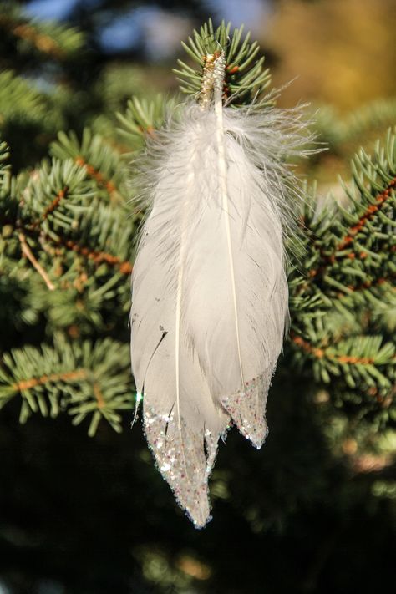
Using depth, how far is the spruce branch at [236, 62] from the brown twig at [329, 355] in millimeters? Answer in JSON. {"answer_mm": 109}
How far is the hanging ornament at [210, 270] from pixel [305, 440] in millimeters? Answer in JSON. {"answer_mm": 143}
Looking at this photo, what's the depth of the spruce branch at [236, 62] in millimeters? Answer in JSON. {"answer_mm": 302}
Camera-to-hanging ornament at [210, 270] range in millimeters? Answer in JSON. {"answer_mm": 288}
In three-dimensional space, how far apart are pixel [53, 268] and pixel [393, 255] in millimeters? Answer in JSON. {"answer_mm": 120}
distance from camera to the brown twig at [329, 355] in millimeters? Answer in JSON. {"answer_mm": 338}
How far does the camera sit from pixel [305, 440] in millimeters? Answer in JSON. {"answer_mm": 405}
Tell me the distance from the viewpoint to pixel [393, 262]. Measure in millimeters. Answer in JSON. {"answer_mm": 323}
